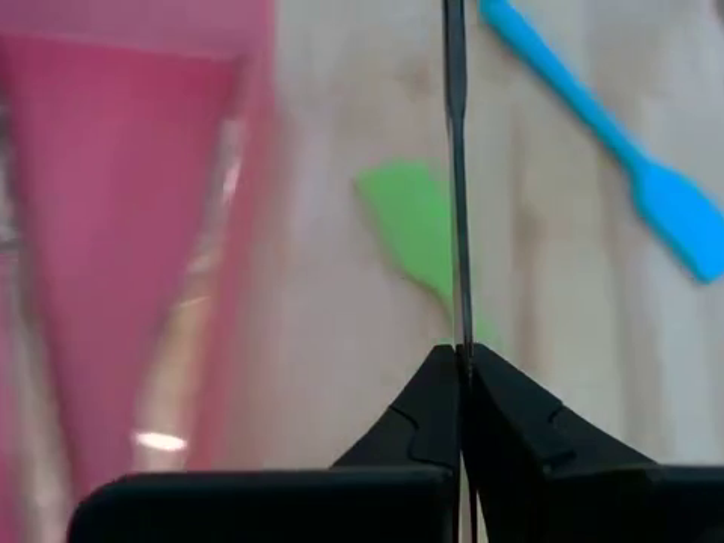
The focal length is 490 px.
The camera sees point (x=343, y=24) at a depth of 27.3 centimeters.
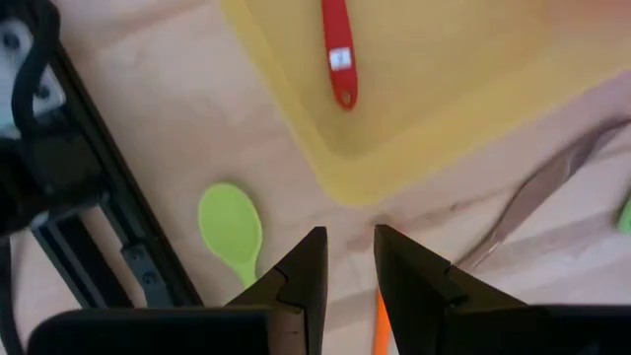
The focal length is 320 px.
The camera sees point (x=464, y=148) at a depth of 22.1 centimeters.
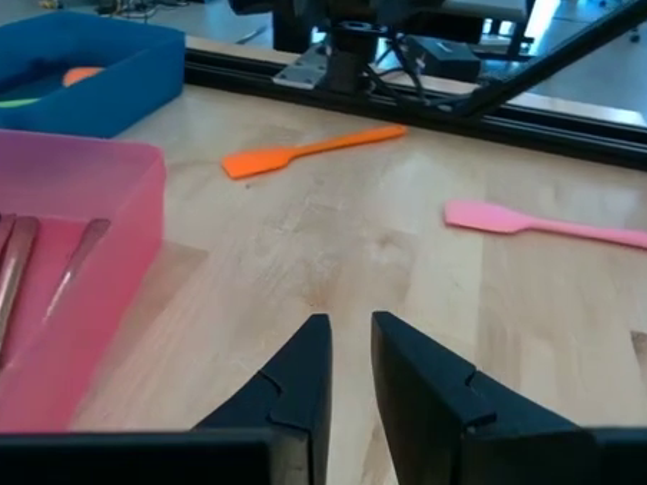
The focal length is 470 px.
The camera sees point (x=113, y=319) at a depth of 26.3 centimeters.
